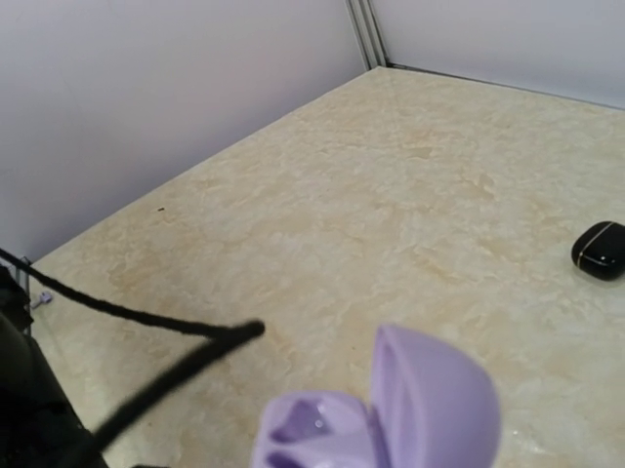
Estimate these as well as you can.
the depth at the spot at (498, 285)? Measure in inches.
14.9in
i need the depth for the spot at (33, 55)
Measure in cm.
65.9cm
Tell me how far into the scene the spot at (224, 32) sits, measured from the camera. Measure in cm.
79.4cm
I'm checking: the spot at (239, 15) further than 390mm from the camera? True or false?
true
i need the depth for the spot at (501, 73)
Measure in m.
0.703m
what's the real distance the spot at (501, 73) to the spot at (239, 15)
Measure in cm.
43.7cm
